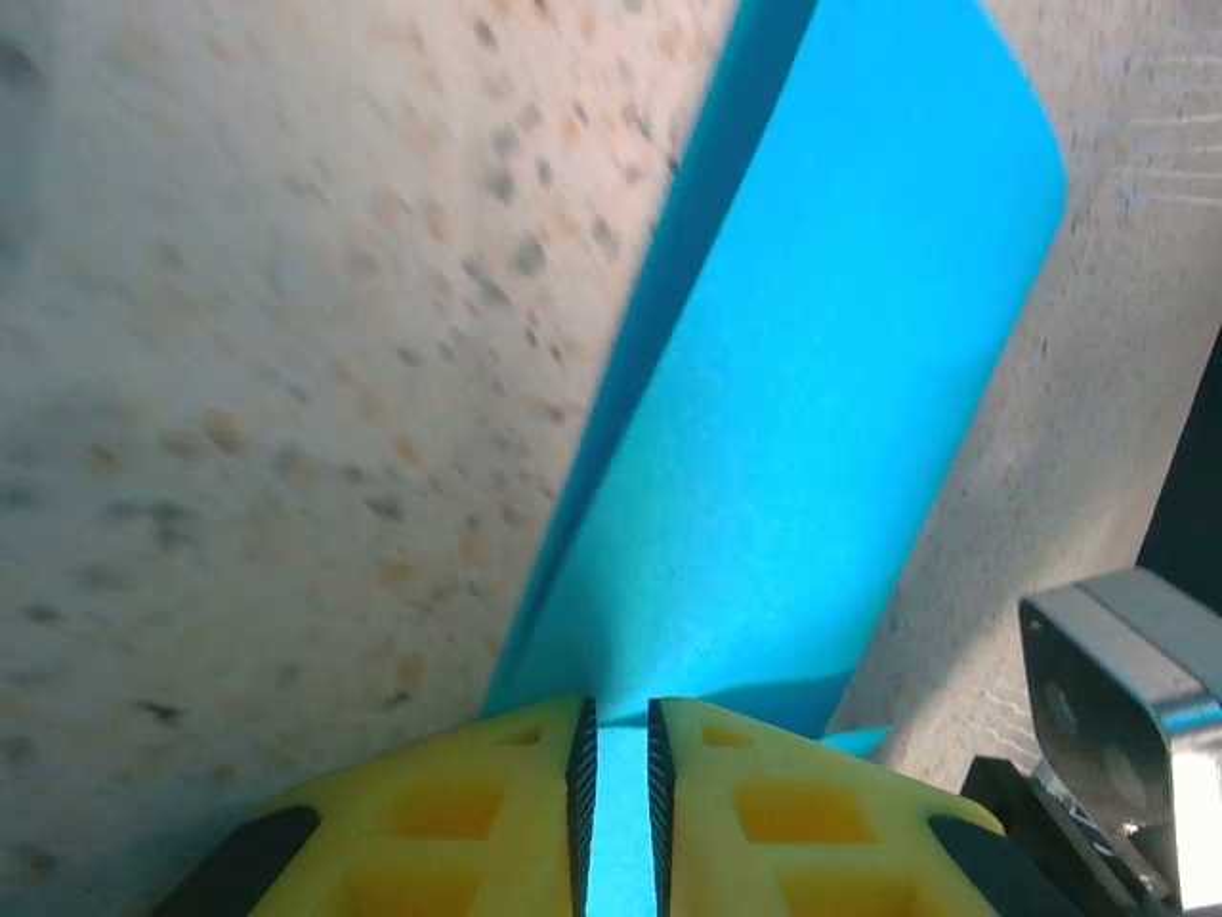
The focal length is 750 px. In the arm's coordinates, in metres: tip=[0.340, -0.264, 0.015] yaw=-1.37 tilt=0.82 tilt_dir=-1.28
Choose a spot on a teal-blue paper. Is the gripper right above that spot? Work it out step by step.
Teal-blue paper: at (732, 562)
Where the gripper would land: (593, 711)
Gap right in the picture ≈ 0.028 m
Gap up in the picture ≈ 0.010 m
Picture right, in the arm's axes = (cos(yaw), sin(yaw)) = (cos(-1.37), sin(-1.37)) = (0.199, -0.980)
Picture up, in the arm's axes = (-sin(yaw), cos(yaw)) = (0.980, 0.199)
Move = gap right · picture right + gap up · picture up = 0.028 · (0.199, -0.980) + 0.010 · (0.980, 0.199) = (0.015, -0.025) m
Goal = tip + move = (0.340, -0.264) + (0.015, -0.025) = (0.355, -0.289) m
Distance to move = √(0.015² + (-0.025)²) = 0.029 m
Lined up (within 0.02 m)? 0.029 ≥ 0.02, so no
